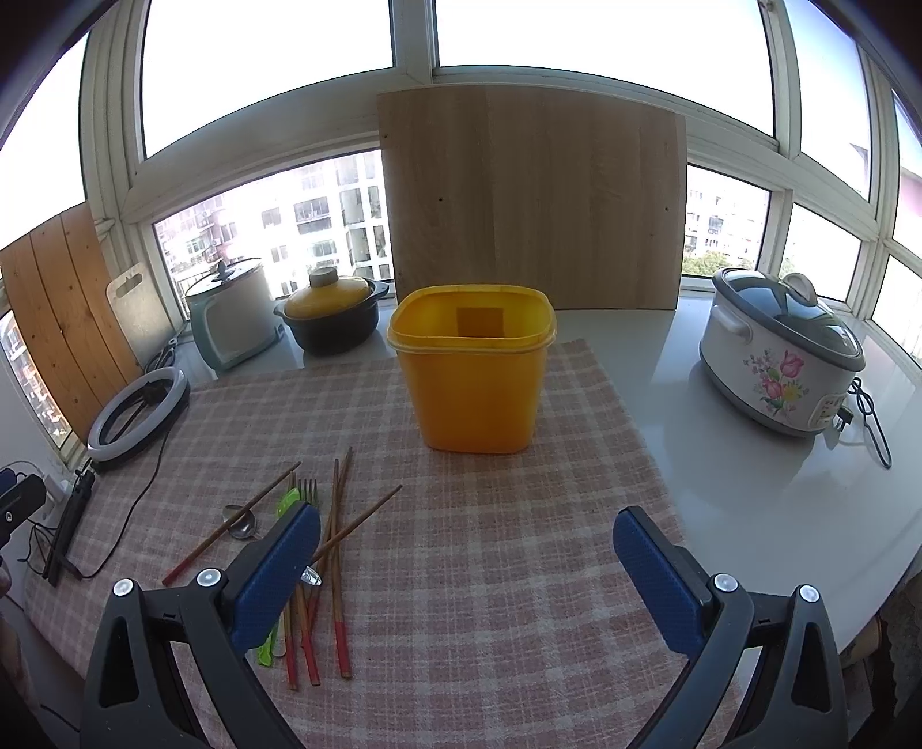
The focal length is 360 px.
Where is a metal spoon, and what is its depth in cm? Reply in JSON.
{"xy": [245, 529], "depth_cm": 29.4}
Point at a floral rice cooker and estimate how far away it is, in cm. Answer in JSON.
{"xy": [747, 357], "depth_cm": 33.1}
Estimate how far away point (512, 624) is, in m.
0.229
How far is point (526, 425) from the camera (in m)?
0.338
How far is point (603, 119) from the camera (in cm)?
42.4
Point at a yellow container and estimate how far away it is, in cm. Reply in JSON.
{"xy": [472, 347], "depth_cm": 27.0}
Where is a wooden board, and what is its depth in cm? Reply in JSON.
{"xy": [555, 190], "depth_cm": 50.0}
